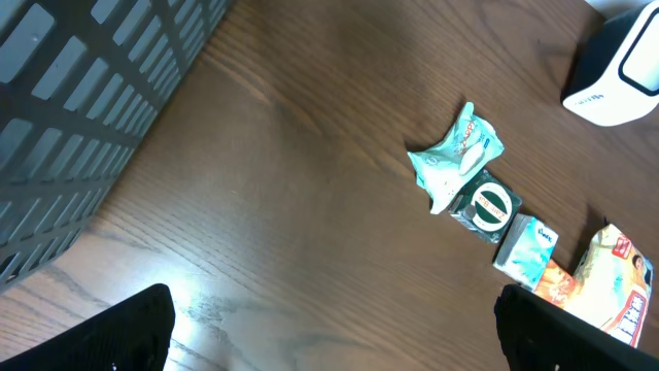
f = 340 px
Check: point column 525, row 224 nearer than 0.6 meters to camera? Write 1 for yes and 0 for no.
1
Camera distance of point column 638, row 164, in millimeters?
Point column 638, row 164 sits about 471 millimeters away.
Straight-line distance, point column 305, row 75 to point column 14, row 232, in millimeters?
Close to 271 millimeters.
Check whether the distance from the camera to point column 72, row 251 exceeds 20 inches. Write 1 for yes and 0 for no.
0
